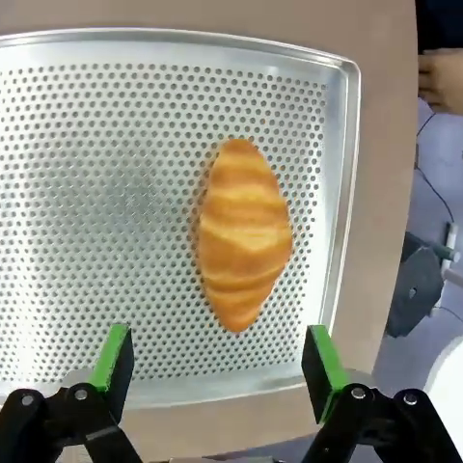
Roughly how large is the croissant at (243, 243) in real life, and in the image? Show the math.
True size ~ 14.0 cm
Endpoints: (237, 138), (248, 326)
Size in the image = sqrt((248 - 237)**2 + (326 - 138)**2) = 188 px
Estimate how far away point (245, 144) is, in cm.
23.5
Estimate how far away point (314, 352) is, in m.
0.121
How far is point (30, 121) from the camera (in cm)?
21.5
